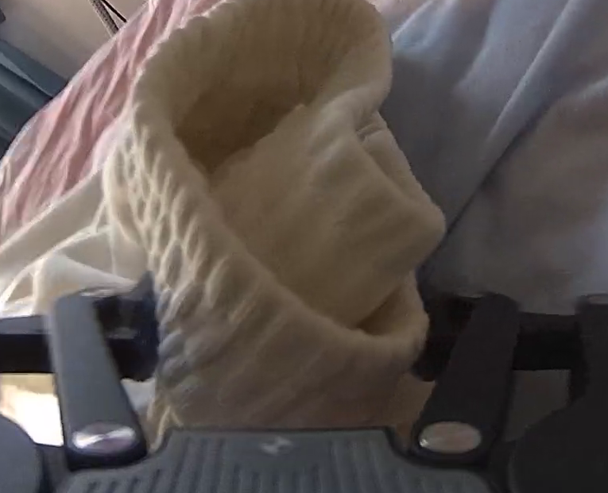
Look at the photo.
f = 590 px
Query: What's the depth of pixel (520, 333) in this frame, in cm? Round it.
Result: 9 centimetres.
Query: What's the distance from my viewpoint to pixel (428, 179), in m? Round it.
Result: 0.21 metres.
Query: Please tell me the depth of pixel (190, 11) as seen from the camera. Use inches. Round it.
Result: 19 inches.
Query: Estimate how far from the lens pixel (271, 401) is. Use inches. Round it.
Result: 4 inches.
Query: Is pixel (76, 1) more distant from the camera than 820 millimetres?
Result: Yes.
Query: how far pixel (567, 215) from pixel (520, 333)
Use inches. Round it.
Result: 3 inches.
